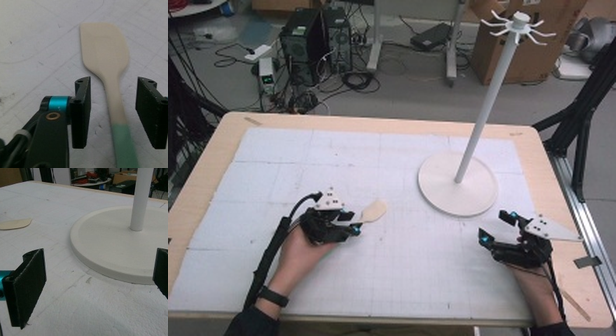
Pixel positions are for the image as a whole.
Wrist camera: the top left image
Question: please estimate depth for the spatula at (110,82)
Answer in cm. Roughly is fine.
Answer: roughly 13 centimeters

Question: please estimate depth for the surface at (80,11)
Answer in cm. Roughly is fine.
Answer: roughly 18 centimeters

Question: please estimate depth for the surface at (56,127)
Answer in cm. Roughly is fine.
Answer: roughly 6 centimeters

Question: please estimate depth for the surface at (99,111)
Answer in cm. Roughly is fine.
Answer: roughly 12 centimeters

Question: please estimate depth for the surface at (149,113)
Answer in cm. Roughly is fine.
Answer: roughly 8 centimeters

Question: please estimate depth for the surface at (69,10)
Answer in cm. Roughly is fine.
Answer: roughly 18 centimeters

